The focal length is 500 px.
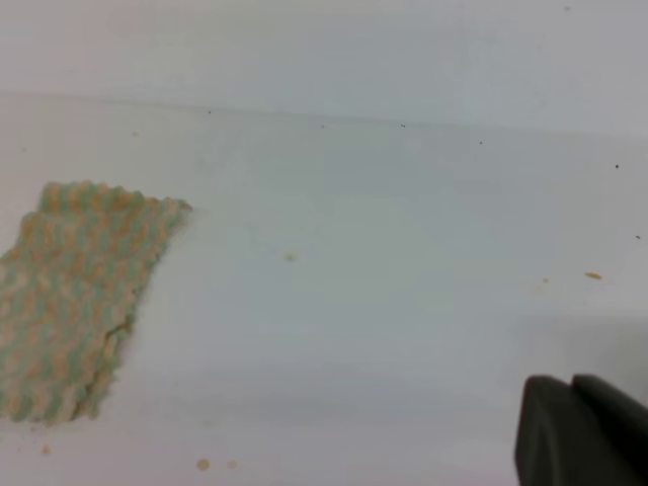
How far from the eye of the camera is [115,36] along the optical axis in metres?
0.44

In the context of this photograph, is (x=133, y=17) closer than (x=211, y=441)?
No

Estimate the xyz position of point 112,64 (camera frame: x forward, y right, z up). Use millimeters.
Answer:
(451, -188, 153)

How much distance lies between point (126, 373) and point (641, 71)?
47.9 centimetres

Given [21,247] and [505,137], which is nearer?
[21,247]

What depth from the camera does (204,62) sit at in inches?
17.71

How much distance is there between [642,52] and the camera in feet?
1.43

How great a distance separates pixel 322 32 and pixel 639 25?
26.9 centimetres

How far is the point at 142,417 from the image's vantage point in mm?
255

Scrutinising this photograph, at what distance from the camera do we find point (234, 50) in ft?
1.46

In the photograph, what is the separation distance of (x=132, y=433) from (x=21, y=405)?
0.06 metres

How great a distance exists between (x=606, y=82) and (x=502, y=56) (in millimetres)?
99

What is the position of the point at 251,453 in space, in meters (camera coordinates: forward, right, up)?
(0.250, -0.035, -0.109)

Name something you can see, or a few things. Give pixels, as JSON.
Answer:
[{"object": "rag", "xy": [75, 298]}]

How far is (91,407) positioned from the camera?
255mm

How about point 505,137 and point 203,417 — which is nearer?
point 203,417

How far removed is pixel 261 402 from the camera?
0.896 ft

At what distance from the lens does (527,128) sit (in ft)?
1.56
